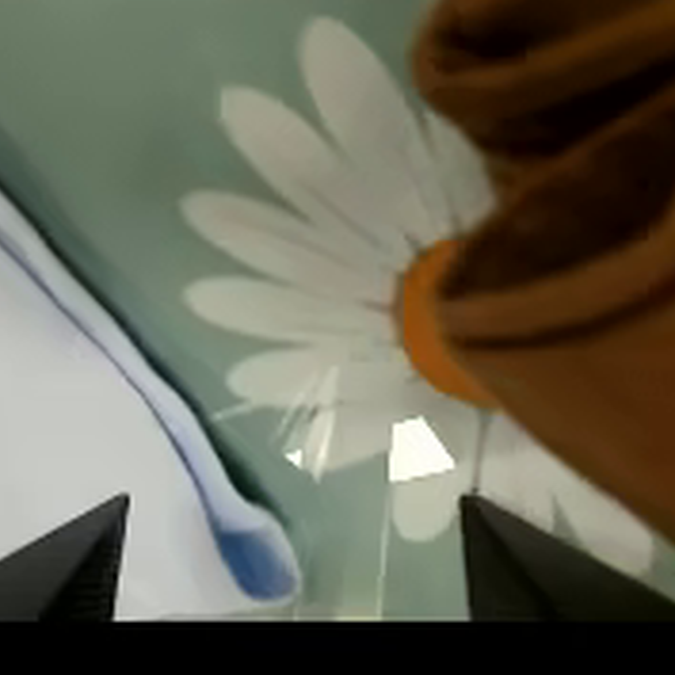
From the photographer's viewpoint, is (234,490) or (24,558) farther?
(234,490)

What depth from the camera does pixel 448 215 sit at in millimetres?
155

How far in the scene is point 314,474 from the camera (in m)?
0.212

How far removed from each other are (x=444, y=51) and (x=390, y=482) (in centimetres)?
10.6

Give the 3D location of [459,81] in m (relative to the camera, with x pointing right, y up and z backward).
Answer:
(0.018, 0.038, -0.132)

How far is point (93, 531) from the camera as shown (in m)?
0.166

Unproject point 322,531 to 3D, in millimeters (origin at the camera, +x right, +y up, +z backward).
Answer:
(-4, -50, -226)

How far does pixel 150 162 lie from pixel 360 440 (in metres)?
0.077

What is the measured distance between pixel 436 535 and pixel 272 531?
1.76 inches

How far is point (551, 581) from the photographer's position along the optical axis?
149 millimetres

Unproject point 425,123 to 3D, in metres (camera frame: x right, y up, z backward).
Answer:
(0.014, 0.036, -0.147)

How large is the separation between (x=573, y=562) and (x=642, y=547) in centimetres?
4.2

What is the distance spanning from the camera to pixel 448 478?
0.651 ft

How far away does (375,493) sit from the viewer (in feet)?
0.687

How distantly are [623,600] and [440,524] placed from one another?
7.1 cm

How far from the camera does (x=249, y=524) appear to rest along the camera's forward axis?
0.749 feet

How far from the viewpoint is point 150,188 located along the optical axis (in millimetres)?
175

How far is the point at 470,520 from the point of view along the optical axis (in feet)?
0.611

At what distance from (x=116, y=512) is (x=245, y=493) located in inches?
2.08

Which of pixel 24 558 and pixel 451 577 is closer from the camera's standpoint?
pixel 24 558
